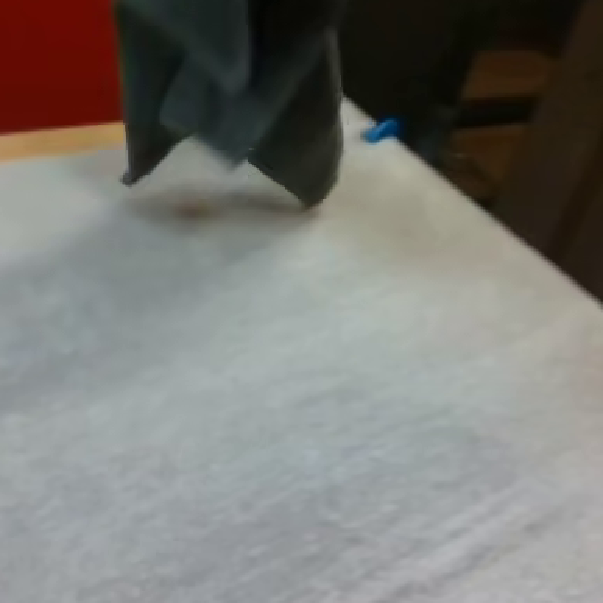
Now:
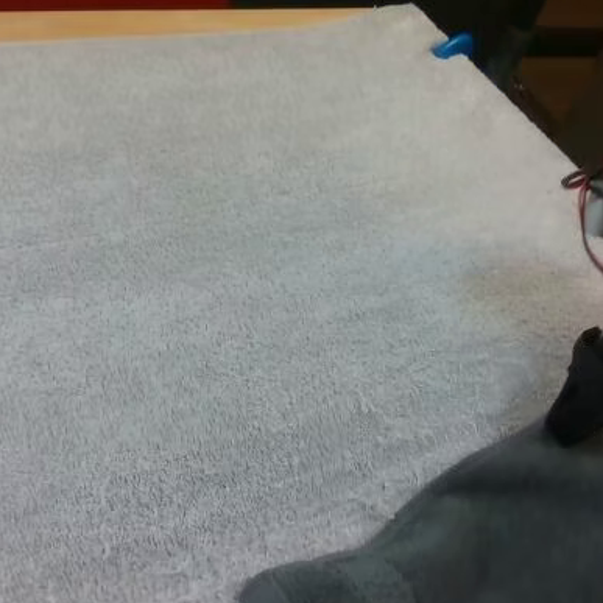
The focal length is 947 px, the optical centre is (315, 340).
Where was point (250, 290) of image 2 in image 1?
[203, 386]
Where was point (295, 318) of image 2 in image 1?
[250, 409]
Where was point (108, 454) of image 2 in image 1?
[73, 565]
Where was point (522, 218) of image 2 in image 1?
[463, 288]
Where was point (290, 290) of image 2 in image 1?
[243, 382]
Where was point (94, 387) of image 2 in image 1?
[55, 499]
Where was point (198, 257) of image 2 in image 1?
[150, 360]
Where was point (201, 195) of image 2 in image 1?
[149, 299]
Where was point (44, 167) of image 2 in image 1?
out of view
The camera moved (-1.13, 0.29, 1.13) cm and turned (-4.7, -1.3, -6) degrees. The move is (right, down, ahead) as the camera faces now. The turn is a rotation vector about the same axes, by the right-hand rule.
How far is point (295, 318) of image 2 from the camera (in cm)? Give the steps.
Match in image 1: (250, 409)
Lens distortion: small
With the camera's turn undone = (250, 409) rotated by (4.7, 1.3, 6) degrees = (269, 325)
Parallax in x = 269 - 295 = -26 px
Pixels from centre = 269 - 315 = -46 px
Depth = (focal length × move right - pixels from centre × move ahead) / parallax = (947 × (-1.13) - (-46) × 1.13) / (-26) = (-1070.11 - (-51.98)) / (-26) = -1018.13 / (-26) = 39.2 cm
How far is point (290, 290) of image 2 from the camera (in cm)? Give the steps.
Match in image 1: (243, 382)
Lens distortion: small
With the camera's turn undone = (243, 382) rotated by (4.7, 1.3, 6) degrees = (265, 298)
Parallax in x = 265 - 290 = -25 px
Pixels from centre = 265 - 315 = -50 px
Depth = (focal length × move right - pixels from centre × move ahead) / parallax = (947 × (-1.13) - (-50) × 1.13) / (-25) = (-1070.11 - (-56.5)) / (-25) = -1013.61 / (-25) = 40.5 cm
